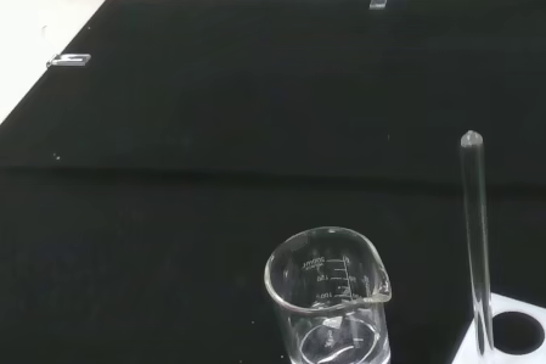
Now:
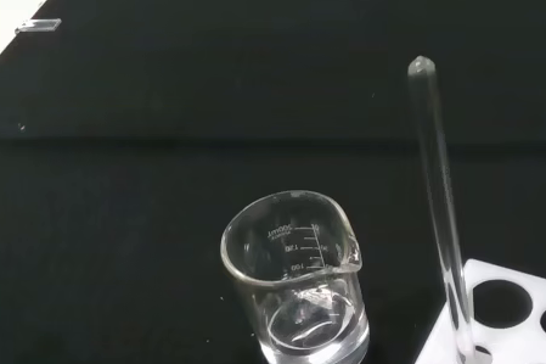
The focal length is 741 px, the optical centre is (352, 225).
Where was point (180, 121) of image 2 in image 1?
[208, 155]
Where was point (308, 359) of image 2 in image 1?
out of view
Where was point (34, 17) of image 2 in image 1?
[64, 51]
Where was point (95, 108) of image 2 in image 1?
[126, 142]
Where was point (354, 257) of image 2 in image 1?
[384, 288]
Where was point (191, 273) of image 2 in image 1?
[223, 298]
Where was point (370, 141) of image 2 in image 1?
[386, 180]
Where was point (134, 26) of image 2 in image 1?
[161, 64]
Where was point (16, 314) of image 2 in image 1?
[59, 334]
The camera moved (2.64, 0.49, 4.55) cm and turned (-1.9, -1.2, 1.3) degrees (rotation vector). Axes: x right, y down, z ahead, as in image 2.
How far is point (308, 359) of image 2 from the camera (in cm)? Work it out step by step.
Match in image 1: out of view, so can't triangulate
Depth by eye ~ 41.0 cm
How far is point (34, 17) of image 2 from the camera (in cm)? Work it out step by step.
Match in image 1: (64, 51)
Lens distortion: small
With the camera's turn undone = (64, 51) rotated by (1.9, 1.2, -1.3) degrees = (75, 33)
Parallax in x = 75 - 34 = 41 px
Pixels from centre = 75 - 352 = -277 px
Depth = (focal length * move right - pixels from centre * move ahead) / parallax = (741 * 2.64 - (-277) * 4.55) / 41 = (1956.24 - (-1260.35)) / 41 = 3216.59 / 41 = 78.5 cm
